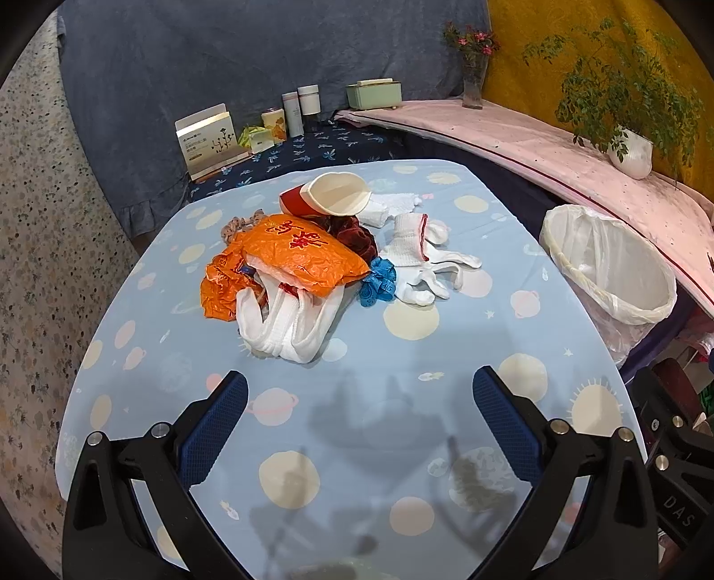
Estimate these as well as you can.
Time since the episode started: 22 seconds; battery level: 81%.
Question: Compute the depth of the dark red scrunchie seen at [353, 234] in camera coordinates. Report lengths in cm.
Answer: 27.2 cm

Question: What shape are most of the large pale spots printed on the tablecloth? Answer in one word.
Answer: Round

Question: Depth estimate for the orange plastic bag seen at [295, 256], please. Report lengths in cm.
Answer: 24.4 cm

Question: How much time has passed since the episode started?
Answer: 22 seconds have passed since the episode started.

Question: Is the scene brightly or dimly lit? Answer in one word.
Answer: Brightly

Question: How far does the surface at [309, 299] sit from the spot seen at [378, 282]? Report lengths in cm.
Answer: 7.0 cm

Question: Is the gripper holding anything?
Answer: No, its jaws are open and empty.

